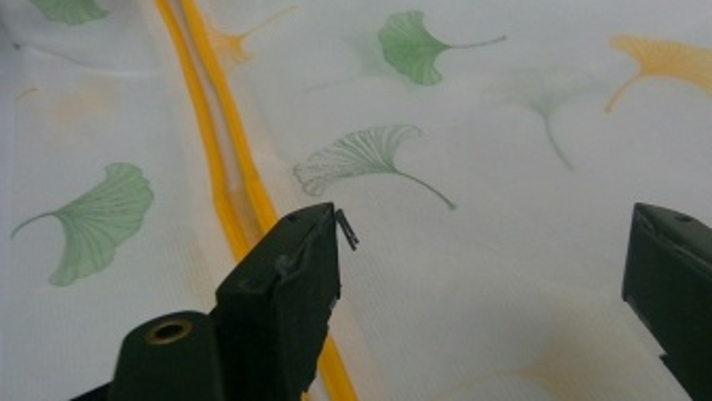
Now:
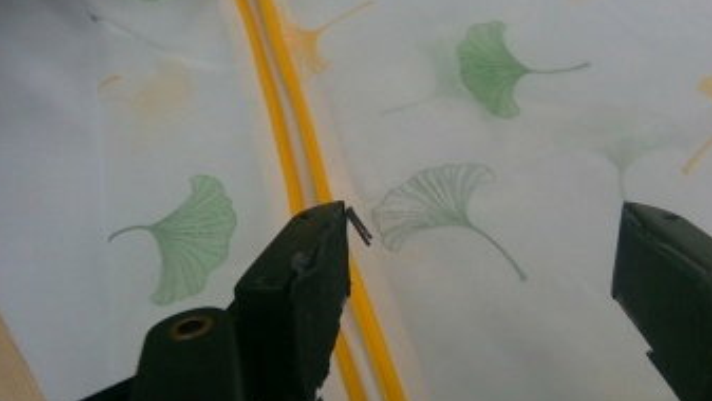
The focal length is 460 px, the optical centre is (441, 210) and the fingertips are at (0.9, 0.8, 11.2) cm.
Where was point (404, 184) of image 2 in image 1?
[329, 145]
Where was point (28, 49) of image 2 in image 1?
out of view
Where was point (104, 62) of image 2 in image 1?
[24, 80]
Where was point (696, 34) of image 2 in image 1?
[601, 5]
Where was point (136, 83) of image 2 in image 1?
[55, 94]
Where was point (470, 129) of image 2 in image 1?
[393, 97]
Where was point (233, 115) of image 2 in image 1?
[155, 109]
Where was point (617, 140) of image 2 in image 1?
[539, 93]
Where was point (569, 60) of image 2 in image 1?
[486, 35]
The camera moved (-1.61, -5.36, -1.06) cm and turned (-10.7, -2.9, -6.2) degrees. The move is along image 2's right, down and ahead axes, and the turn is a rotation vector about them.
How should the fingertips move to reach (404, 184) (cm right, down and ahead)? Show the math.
Same point in image 1: (329, 145)
Lens distortion: small
Corrected for the turn = (329, 145) rotated by (10.7, 2.9, 6.2) degrees = (361, 44)
Shift in y = 44 - 184 = -140 px
Pixels from centre = 44 - 210 = -166 px
Depth = (focal length * move down - pixels from centre * move ahead) / shift = (460 * (-5.36) - (-166) * (-1.06)) / (-140) = (-2465.6 - 175.96) / (-140) = -2641.56 / (-140) = 18.9 cm
Right of the camera = (x - centre x) * depth / focal length = (404 - 441) * 18.9 / 460 = -1.5 cm
Down from the camera = (y - centre y) * depth / focal length = (184 - 210) * 18.9 / 460 = -1.1 cm
Offset = (right, down, depth) - fingertips = (-1.5, -1.1, 18.9) - (0.9, 0.8, 11.2) = (-2.4, -1.9, 7.7) cm
Is that point where the fingertips would close? no
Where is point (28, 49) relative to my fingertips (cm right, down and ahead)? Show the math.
Same point in image 1: out of view, so can't triangulate
Estimated depth: about 23.2 cm
Right of the camera: about -21.0 cm
Down from the camera: about -8.2 cm
Offset = (right, down, depth) - fingertips = (-21.0, -8.2, 23.2) - (0.9, 0.8, 11.2) = (-21.9, -9.0, 12.0) cm
Is that point where the fingertips would close? no
